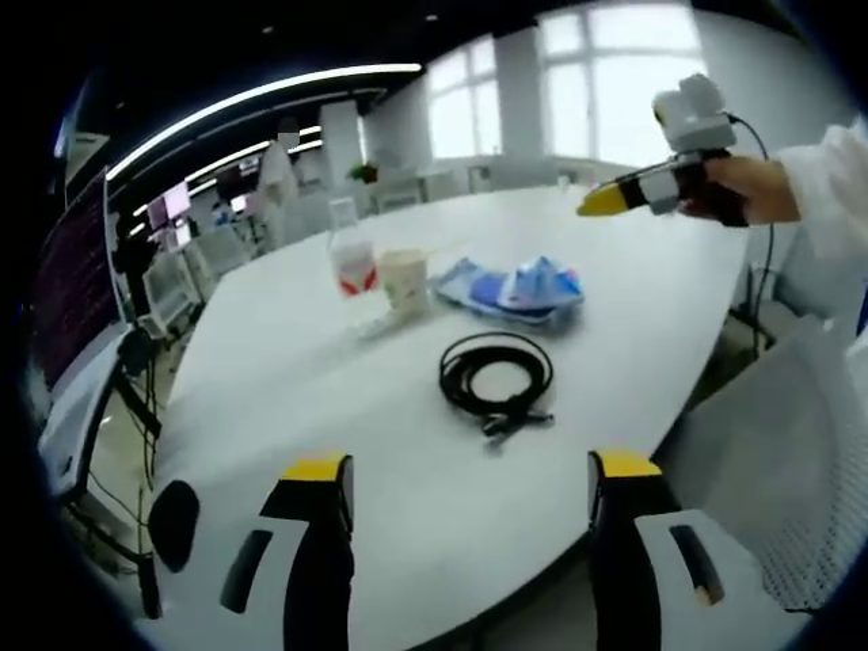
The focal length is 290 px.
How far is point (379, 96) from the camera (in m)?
4.219
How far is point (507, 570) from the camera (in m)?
0.138
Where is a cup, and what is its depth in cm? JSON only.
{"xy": [402, 267], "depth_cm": 35.4}
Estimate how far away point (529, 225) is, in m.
0.743
